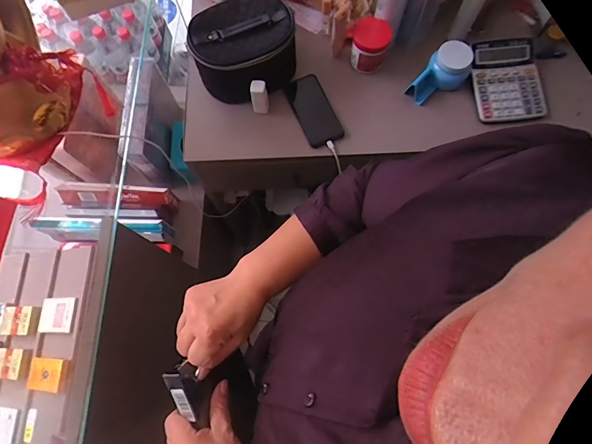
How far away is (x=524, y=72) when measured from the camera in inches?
31.09

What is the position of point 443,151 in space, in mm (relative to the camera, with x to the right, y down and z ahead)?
(124, -59, 312)

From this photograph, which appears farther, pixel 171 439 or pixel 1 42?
pixel 1 42

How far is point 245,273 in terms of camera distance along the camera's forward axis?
17.01 inches

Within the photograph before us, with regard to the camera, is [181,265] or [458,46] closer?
[458,46]

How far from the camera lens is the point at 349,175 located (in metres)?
0.463

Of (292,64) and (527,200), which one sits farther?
(292,64)

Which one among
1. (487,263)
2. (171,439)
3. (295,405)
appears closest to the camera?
(487,263)

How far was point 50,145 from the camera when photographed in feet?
1.881

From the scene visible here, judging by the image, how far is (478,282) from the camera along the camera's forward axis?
217 mm

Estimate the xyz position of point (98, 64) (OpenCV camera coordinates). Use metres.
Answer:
(-0.601, -0.478, 1.127)

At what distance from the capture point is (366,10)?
797 millimetres

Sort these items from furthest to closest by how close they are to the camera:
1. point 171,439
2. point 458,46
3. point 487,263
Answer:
point 458,46
point 171,439
point 487,263

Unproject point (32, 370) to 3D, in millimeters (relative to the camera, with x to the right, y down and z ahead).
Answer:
(-496, 279, 698)

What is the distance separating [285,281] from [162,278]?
592 mm

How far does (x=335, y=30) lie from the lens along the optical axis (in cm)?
77.3

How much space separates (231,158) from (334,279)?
0.500 meters

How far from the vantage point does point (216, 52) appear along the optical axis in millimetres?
701

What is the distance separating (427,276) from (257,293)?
21.7 cm

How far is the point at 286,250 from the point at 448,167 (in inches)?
8.35

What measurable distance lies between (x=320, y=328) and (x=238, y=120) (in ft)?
1.928

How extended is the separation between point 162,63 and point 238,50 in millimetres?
647

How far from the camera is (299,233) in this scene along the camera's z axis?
0.450m
